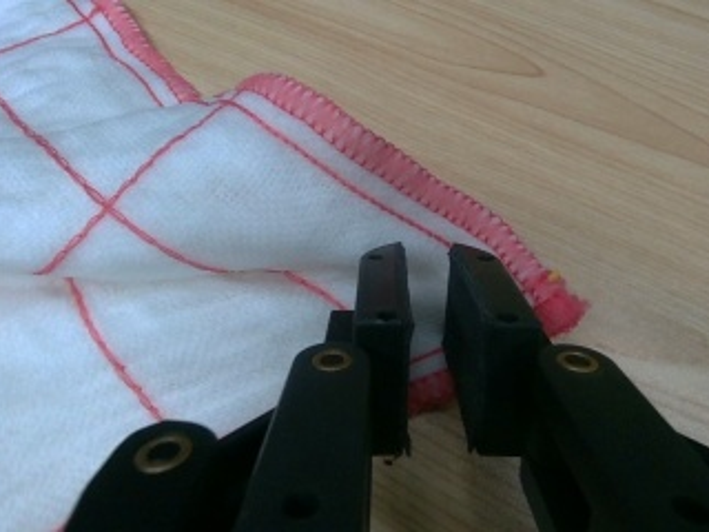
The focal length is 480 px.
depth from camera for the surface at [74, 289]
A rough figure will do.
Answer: Around 101 mm
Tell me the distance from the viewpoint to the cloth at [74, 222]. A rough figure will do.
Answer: Around 105 mm
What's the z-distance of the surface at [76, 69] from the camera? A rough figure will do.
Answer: Around 149 mm
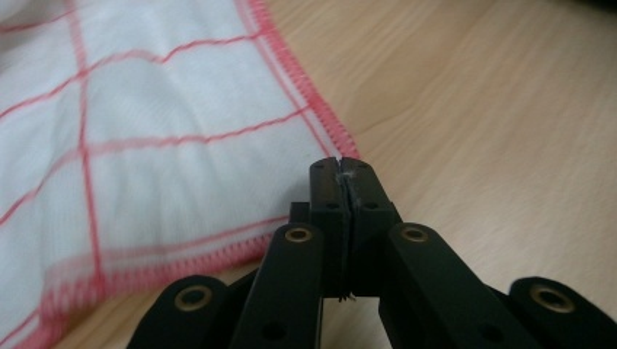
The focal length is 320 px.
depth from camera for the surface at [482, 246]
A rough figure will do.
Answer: Around 148 mm
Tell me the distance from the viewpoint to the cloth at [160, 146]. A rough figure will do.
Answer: Around 146 mm
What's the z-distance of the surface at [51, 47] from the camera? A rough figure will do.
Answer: Around 163 mm
